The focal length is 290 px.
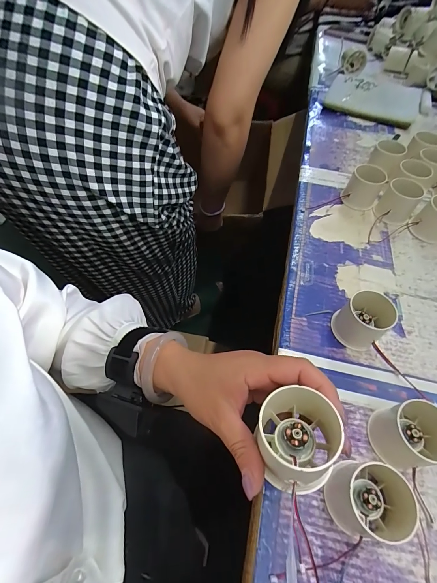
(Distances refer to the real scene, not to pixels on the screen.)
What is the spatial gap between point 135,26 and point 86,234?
25.5 centimetres

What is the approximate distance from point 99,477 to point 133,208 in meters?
0.313

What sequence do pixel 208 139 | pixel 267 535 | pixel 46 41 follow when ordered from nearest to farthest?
pixel 267 535, pixel 46 41, pixel 208 139

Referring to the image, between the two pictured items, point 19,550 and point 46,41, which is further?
point 46,41

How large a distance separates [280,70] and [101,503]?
1619 mm

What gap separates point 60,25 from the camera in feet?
0.897

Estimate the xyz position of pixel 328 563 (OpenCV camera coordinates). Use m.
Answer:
(0.089, 0.220, 0.235)

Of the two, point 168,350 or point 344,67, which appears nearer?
point 168,350

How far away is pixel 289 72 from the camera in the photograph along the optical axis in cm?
130.7

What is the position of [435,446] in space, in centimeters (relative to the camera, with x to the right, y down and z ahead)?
(20.2, 14.4, 27.0)

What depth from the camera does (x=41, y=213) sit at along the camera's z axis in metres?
0.386

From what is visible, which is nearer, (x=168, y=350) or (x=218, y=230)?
(x=168, y=350)

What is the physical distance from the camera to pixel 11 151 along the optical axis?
31.5cm

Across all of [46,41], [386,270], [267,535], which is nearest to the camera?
[267,535]

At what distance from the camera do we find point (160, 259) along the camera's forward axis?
567mm

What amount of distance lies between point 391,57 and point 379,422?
3.095ft

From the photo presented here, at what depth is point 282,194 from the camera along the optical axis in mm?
1052

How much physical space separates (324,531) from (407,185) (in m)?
0.455

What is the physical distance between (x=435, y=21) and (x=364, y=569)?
1.110 metres

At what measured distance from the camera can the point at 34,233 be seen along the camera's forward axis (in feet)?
1.833

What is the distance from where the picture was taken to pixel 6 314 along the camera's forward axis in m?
0.200

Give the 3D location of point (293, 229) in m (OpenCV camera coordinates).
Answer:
(0.118, -0.099, 0.458)

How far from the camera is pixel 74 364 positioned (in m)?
0.304
